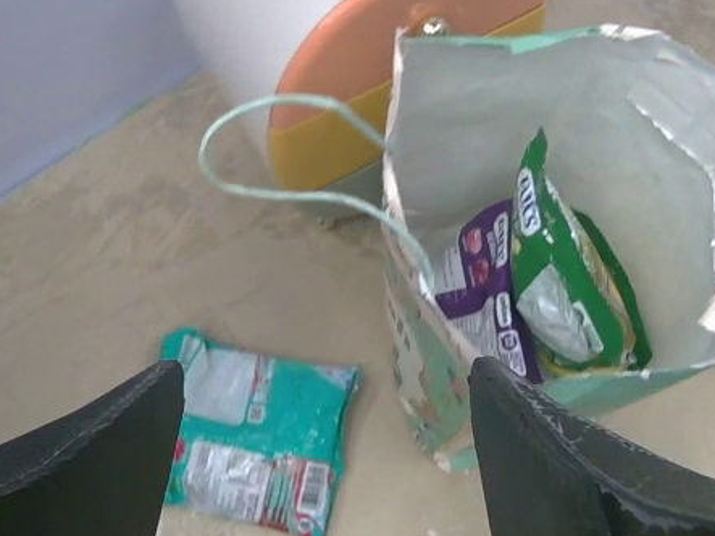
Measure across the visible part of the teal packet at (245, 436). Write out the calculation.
Actual size: about 11.8 cm
Opposite edges: (227, 517), (265, 355)
Size in pixels = sqrt((265 - 227)^2 + (517 - 355)^2) = 166 px
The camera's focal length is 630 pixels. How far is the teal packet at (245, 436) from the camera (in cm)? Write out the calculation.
Depth = focal length * actual size / size in pixels = 630 * 11.8 / 166 = 44.8 cm
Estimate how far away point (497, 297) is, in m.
0.410
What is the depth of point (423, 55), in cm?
32.9
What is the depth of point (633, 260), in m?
0.390
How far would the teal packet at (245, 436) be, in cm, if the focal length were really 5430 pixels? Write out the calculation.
Depth = focal length * actual size / size in pixels = 5430 * 11.8 / 166 = 386.0 cm
